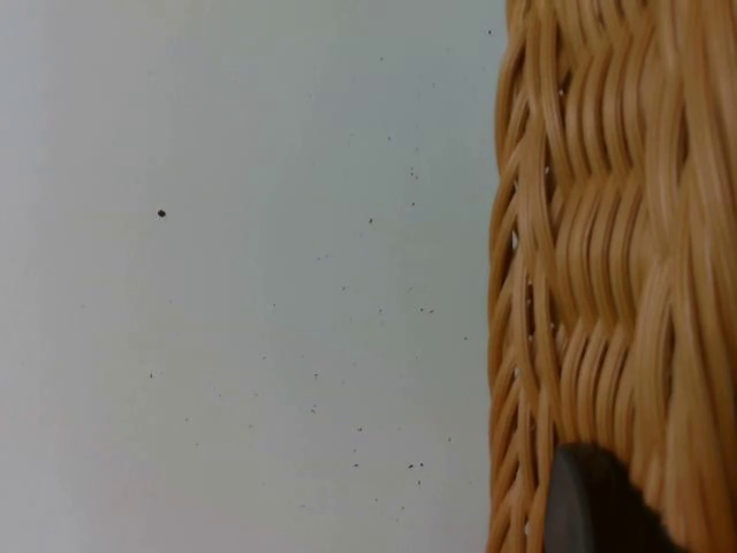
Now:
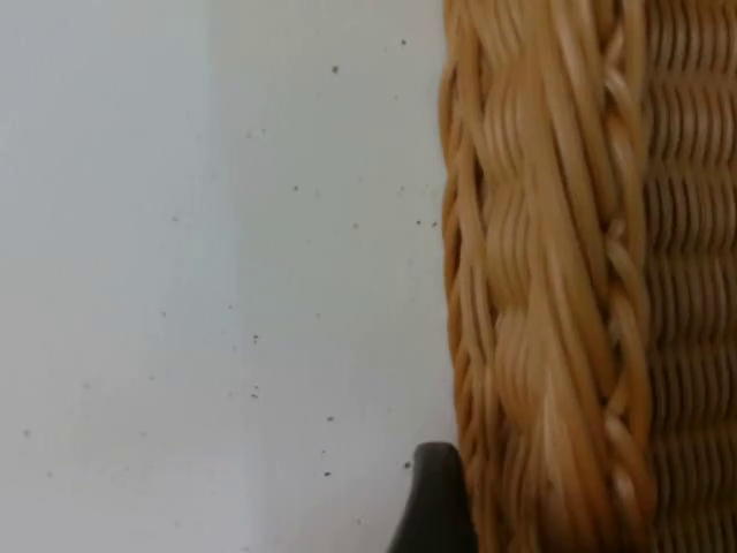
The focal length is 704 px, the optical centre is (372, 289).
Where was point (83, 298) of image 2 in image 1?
[217, 350]
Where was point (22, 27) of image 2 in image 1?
[194, 206]
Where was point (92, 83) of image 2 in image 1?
[228, 234]
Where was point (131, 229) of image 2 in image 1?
[244, 312]
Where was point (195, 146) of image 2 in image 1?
[281, 266]
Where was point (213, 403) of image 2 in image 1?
[286, 417]
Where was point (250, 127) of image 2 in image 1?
[312, 255]
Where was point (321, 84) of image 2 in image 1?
[355, 229]
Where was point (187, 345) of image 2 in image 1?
[272, 380]
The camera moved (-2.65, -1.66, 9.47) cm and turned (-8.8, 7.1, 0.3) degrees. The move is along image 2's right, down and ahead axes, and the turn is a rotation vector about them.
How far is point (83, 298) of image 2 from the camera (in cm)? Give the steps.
Same point in image 1: (217, 350)
Lens distortion: small
With the camera's turn undone = (217, 350) rotated by (8.8, -7.1, -0.3) degrees = (123, 243)
Disparity in y = 243 - 298 = -55 px
Pixels from centre = 243 - 289 = -46 px
Depth = (focal length * move down - pixels from centre * move ahead) / disparity = (704 * (-1.66) - (-46) * 9.47) / (-55) = (-1168.64 - (-435.62)) / (-55) = -733.02 / (-55) = 13.3 cm
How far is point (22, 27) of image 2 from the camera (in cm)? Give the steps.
Same point in image 1: (194, 206)
Lens distortion: small
With the camera's turn undone = (194, 206) rotated by (8.8, -7.1, -0.3) degrees = (89, 89)
Disparity in x = 89 - 22 = 67 px
Pixels from centre = 89 - 372 = -283 px
Depth = (focal length * move right - pixels from centre * move ahead) / disparity = (704 * (-2.65) - (-283) * 9.47) / 67 = (-1865.6 - (-2680.01)) / 67 = 814.41 / 67 = 12.2 cm
